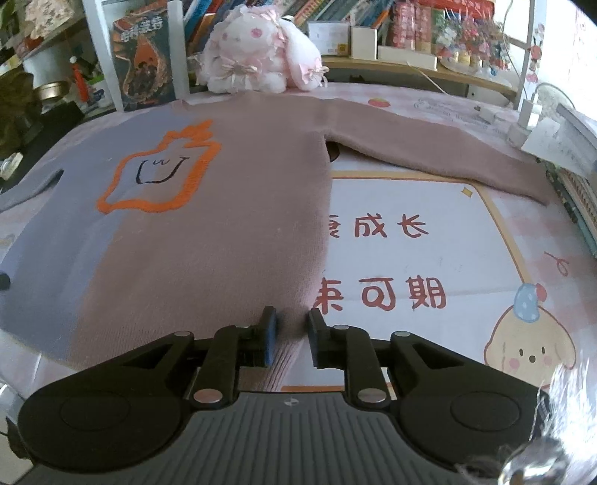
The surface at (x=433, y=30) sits 383 mm from the camera.
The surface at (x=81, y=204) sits 265 mm from the camera.
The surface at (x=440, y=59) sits 428 mm from the camera.
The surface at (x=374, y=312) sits 170 mm from the camera.
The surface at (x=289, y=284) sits 168 mm from the camera.
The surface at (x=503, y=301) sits 161 mm from the camera.
